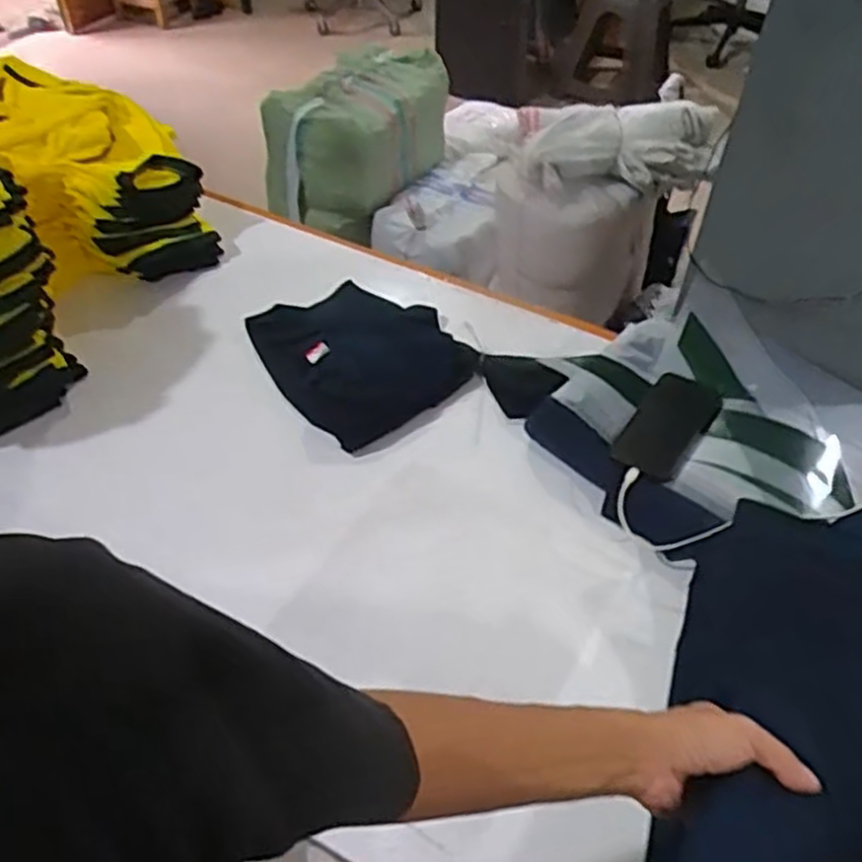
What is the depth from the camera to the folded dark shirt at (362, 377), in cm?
111.1
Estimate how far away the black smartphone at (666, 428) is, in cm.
95.4
